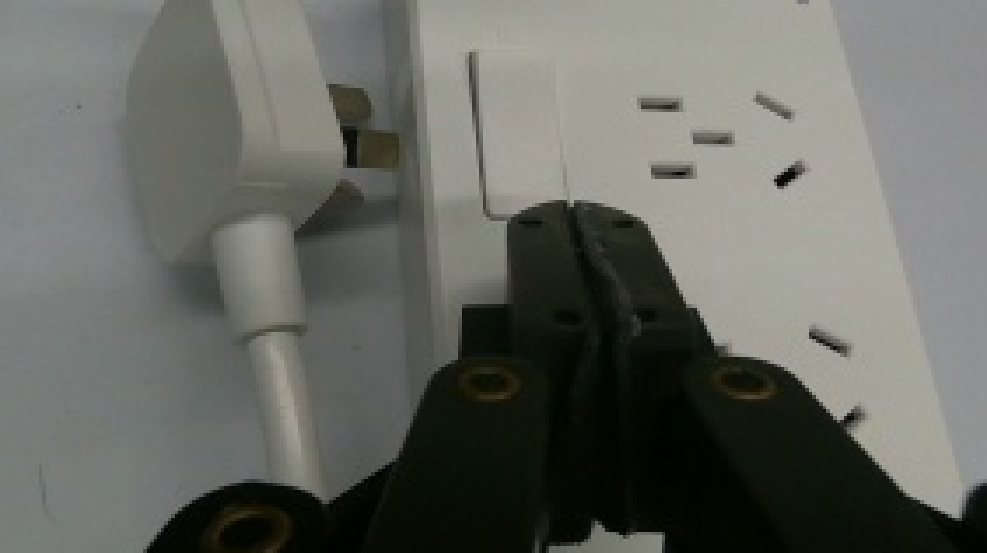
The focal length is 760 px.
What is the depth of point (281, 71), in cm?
10.7
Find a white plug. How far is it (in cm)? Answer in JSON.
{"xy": [236, 113], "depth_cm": 10.0}
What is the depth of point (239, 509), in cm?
6.2
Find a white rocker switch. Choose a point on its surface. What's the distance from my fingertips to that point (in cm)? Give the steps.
Where the fingertips would meet: at (587, 306), depth ≈ 11.2 cm
White rocker switch: at (519, 134), depth ≈ 12.4 cm
Ahead = object depth − fingertip depth = 12.4 − 11.2 = 1.2 cm
Right of the fingertips ≈ -1.0 cm
Down from the fingertips ≈ -2.7 cm
Straight-line distance = √(ahead² + right² + down²) = √(1.2² + (-1.0)² + (-2.7)²) = 3.1 cm
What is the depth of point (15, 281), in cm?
12.0
